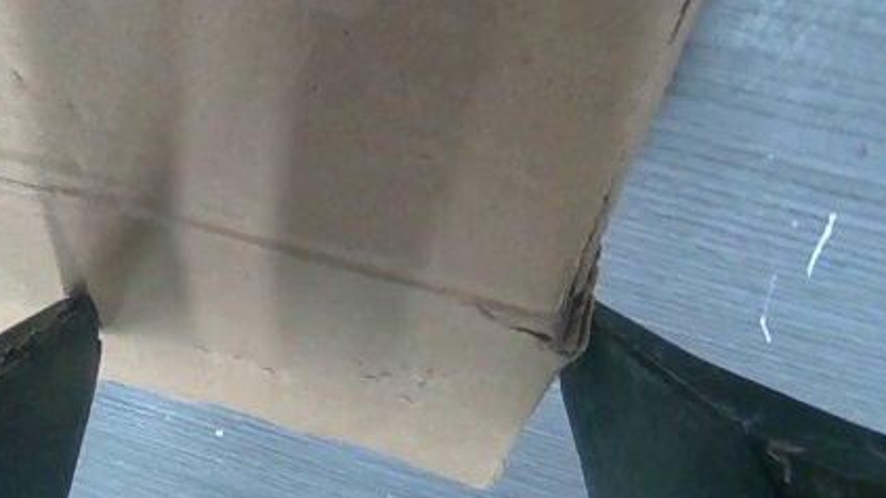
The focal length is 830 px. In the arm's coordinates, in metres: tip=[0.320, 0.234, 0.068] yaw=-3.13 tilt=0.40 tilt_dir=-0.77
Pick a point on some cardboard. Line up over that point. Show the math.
Cardboard: pixel (261, 22)
Spot straight below the gripper: (319, 308)
Gap right in the image ≈ -0.004 m
Gap up in the image ≈ 0.058 m
Image right, in the arm's axes = (cos(yaw), sin(yaw)) = (cos(-3.13), sin(-3.13)) = (-1.000, -0.012)
Image up, in the arm's axes = (-sin(yaw), cos(yaw)) = (0.012, -1.000)
Move = gap right × image right + gap up × image up = -0.004 × (-1.000, -0.012) + 0.058 × (0.012, -1.000) = (0.005, -0.058) m
New position = tip + move = (0.320, 0.234) + (0.005, -0.058) = (0.325, 0.176) m
Distance to move = √(0.005² + (-0.058)²) = 0.058 m
Lined up already (within 0.02 m)? 0.058 ≥ 0.02, so no
